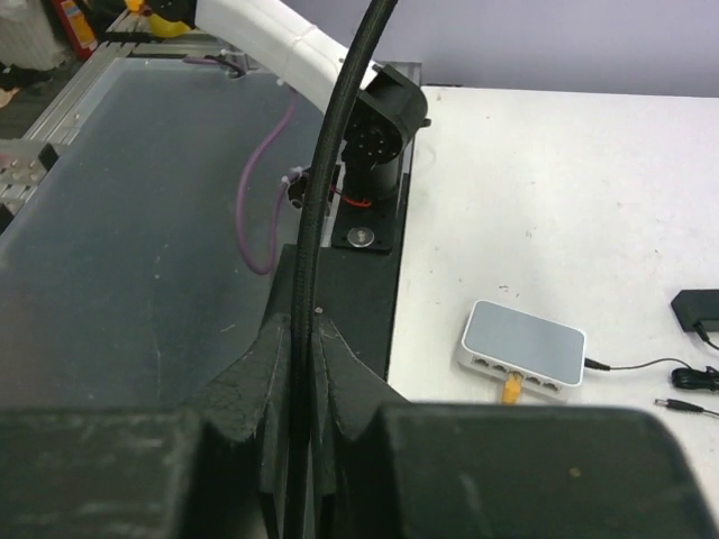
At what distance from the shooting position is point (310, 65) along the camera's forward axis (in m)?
0.489

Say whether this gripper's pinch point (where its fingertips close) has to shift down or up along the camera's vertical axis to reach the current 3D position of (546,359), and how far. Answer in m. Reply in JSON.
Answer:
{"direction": "down", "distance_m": 0.062}

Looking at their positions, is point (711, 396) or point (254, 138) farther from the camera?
point (254, 138)

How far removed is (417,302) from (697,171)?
396 millimetres

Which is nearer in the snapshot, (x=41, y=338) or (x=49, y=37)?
(x=41, y=338)

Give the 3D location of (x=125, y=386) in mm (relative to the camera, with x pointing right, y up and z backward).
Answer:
(-231, -116, -458)

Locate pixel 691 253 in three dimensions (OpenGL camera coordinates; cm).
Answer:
(35.2, 1.7, -55.3)

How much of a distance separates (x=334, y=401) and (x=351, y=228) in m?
0.494

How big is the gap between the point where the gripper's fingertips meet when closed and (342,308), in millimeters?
363

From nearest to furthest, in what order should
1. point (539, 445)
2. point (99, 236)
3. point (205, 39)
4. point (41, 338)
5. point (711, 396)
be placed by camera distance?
point (539, 445)
point (711, 396)
point (41, 338)
point (99, 236)
point (205, 39)

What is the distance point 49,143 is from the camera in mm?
665

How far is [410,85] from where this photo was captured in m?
0.512

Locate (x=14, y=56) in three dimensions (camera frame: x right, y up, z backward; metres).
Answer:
(-1.751, 1.083, -2.283)

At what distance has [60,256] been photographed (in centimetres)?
56.1

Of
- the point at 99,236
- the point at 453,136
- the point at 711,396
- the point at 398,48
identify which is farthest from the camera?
the point at 398,48

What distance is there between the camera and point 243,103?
29.18 inches

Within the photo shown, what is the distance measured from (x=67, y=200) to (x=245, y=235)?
0.265 m

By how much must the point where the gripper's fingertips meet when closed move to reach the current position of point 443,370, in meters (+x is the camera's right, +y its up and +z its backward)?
(0.096, -0.077, -0.323)

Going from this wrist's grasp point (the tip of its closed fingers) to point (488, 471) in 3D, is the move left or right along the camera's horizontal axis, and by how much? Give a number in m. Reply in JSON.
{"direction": "right", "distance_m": 0.027}

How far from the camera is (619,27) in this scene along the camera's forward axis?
708mm

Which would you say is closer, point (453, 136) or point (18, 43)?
point (453, 136)

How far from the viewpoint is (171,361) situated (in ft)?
1.562

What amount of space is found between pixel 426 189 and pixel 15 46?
261.8 centimetres

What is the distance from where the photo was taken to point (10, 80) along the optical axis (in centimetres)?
231.5

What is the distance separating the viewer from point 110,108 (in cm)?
74.8

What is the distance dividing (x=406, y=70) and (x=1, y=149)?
62.0cm

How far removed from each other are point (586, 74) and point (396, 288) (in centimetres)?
49.4
